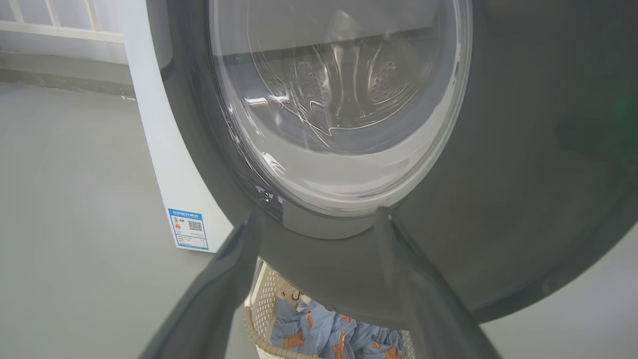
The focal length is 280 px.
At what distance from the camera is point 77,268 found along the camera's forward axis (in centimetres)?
56.9

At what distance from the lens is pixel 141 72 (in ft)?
1.326

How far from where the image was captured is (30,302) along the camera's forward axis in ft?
1.635

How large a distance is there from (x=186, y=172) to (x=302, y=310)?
32.5 cm

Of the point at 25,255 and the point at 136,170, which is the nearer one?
the point at 25,255

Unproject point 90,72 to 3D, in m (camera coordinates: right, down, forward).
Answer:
(-0.989, -0.462, 1.214)

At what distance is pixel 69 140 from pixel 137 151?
0.250 metres

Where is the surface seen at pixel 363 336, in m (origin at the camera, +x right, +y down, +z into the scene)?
(0.071, 0.253, 0.440)

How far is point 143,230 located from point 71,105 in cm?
91.1

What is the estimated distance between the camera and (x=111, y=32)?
112.6 centimetres

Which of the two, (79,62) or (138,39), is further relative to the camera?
(79,62)

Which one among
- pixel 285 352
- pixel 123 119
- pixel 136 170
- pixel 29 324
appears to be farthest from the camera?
pixel 123 119

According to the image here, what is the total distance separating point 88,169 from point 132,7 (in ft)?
2.261

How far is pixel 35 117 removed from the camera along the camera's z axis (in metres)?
1.065

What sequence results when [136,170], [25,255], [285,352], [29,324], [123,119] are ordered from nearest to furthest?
[285,352], [29,324], [25,255], [136,170], [123,119]

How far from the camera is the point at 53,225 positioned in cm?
65.4

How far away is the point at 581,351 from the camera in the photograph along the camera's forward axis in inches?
21.05

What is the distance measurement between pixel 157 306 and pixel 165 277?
0.212 feet

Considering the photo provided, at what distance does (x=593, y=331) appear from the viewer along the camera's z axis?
22.72 inches

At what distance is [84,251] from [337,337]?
1.905ft

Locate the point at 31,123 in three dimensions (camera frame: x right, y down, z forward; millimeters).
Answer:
(-1061, -207, 1022)

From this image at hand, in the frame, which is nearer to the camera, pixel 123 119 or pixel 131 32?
pixel 131 32

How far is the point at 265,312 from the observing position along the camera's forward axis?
47.5cm
